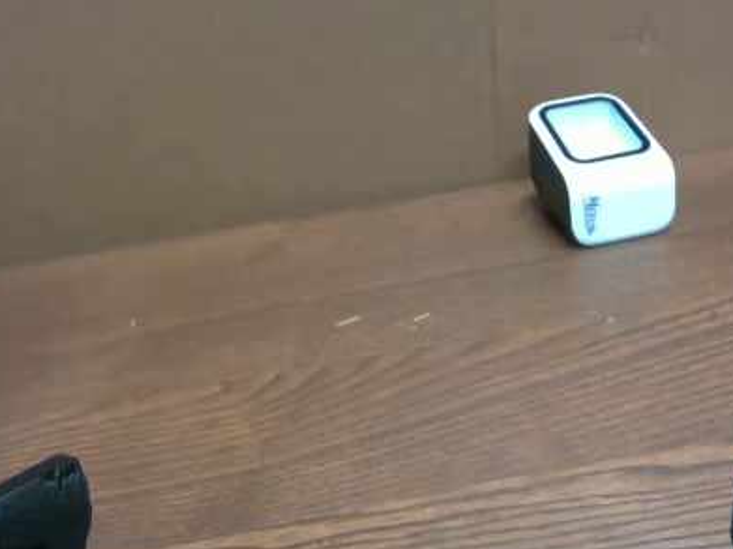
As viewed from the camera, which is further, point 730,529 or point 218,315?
point 218,315

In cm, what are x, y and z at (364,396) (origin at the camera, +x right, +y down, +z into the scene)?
(-0.1, 7.4, 37.2)

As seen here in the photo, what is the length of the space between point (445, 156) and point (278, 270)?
216 mm

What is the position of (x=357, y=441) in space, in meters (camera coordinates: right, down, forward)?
(-0.005, 0.093, 0.342)

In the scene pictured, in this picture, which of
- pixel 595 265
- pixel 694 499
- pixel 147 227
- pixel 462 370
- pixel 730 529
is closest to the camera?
pixel 730 529

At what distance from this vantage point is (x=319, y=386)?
38.8cm

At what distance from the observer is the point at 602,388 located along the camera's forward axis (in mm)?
344

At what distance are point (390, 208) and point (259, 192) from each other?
0.139 m

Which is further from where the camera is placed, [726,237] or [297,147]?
[297,147]

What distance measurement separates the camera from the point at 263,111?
59.9cm

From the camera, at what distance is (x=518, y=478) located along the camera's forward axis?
29.9 cm

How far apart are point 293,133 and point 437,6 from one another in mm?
182

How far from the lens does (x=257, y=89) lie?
0.588 metres

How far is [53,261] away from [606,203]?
525mm

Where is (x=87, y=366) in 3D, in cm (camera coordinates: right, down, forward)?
(-20.1, 6.6, 45.1)

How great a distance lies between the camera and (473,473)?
1.010ft

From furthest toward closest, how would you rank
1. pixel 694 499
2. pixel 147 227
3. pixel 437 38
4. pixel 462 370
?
1. pixel 147 227
2. pixel 437 38
3. pixel 462 370
4. pixel 694 499

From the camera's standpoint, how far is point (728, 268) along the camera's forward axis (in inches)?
16.77

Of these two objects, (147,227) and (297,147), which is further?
(147,227)

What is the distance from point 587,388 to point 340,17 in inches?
15.65

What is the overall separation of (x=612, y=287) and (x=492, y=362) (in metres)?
0.119

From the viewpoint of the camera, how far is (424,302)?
451 millimetres

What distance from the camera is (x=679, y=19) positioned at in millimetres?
564
